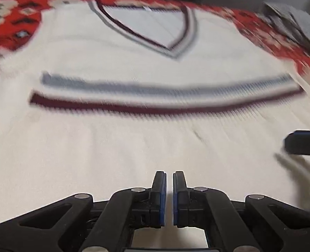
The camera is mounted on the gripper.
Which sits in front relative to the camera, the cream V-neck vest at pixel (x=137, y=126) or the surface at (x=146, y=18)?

The cream V-neck vest at pixel (x=137, y=126).

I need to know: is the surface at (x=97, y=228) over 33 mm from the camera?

Yes.

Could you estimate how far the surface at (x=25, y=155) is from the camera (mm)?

183 mm.

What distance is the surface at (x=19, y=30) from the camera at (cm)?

32.1 cm.

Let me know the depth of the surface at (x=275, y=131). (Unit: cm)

26.0 cm.

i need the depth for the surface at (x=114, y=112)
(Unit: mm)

228 mm.

